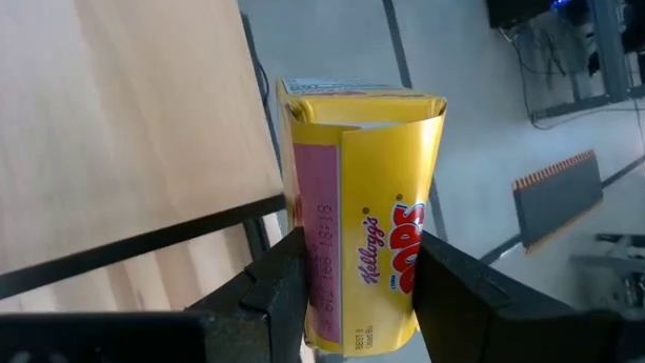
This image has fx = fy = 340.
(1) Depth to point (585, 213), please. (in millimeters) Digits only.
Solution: 2831
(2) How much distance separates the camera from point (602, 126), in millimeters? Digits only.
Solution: 3160
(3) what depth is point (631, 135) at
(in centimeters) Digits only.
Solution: 354.8
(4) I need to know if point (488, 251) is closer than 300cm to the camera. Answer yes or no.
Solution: yes
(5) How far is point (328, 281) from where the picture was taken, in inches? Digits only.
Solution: 3.4
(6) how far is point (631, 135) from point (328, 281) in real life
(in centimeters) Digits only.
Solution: 481.5
